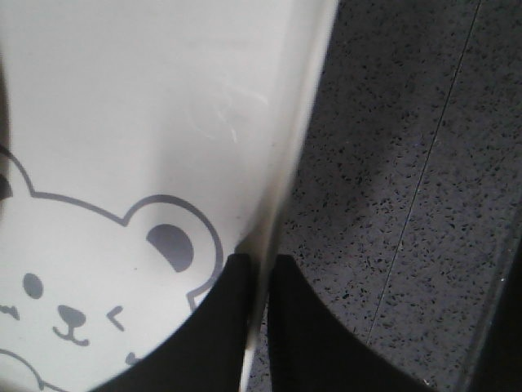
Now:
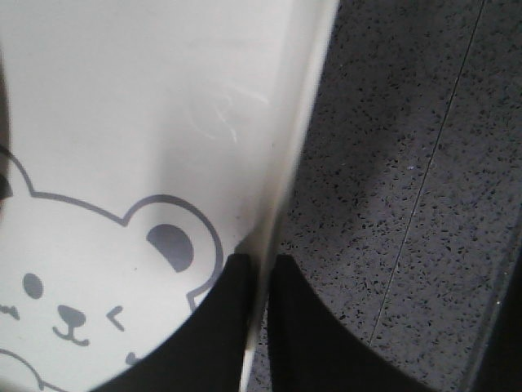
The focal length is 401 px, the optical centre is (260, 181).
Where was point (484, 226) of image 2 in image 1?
[488, 203]
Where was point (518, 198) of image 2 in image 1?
out of view
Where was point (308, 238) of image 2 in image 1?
[312, 217]
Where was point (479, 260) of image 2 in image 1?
[484, 237]
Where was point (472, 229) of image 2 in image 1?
[476, 206]
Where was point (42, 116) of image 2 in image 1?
[46, 76]
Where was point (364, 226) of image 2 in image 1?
[368, 204]
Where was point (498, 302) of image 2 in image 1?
[503, 279]
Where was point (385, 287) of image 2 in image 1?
[389, 266]
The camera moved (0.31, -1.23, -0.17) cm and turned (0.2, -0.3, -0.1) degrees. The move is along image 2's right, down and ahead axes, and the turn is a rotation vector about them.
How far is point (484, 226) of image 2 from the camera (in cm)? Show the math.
Match in image 1: (488, 203)
Lens distortion: small
Without the rotation = (488, 203) rotated by (-0.2, 0.3, 0.1) degrees = (491, 205)
Disparity in y = 205 − 226 = -21 px
Pixels from centre = 205 − 181 = 24 px
Depth = (focal length × move down − pixels from centre × move ahead) ÷ disparity = (401 × (-1.23) − 24 × (-0.17)) ÷ (-21) = (-493.23 − (-4.08)) ÷ (-21) = -489.15 ÷ (-21) = 23.3 cm
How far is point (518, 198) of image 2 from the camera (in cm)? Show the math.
Match in image 1: out of view, so can't triangulate
Depth ≈ 23.4 cm
